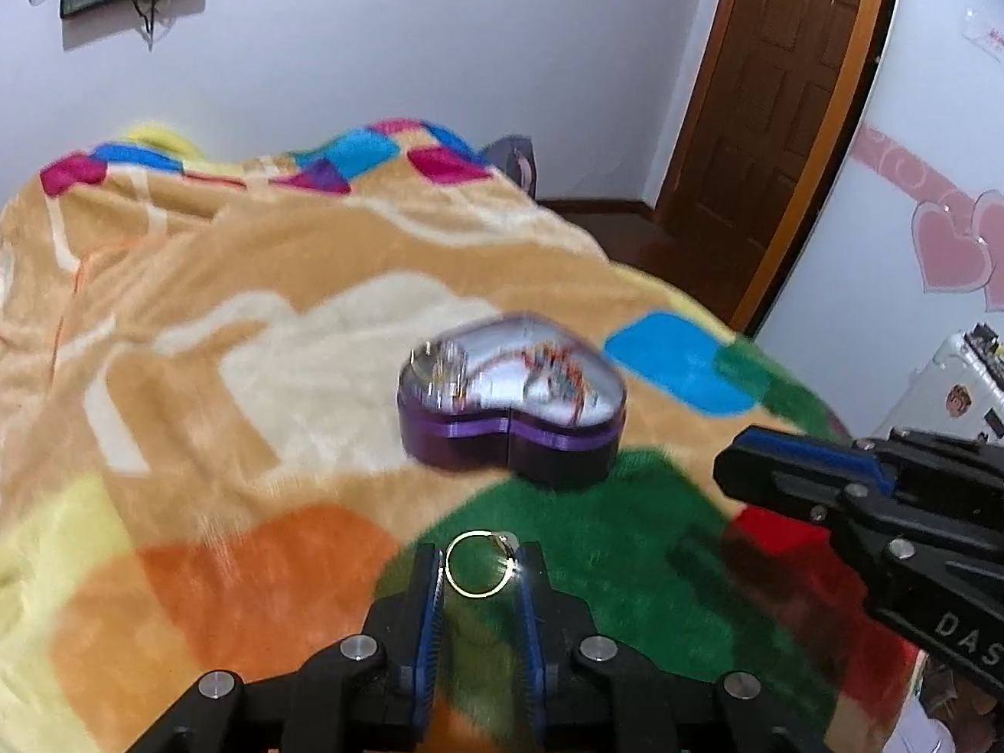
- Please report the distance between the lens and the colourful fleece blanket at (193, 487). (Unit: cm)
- Around 16.0 centimetres
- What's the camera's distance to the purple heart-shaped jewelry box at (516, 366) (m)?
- Around 0.235 metres
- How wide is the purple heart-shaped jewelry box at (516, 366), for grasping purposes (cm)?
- Around 9.9 centimetres
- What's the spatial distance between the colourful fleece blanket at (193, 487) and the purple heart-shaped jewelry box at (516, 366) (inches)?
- Around 6.3 inches
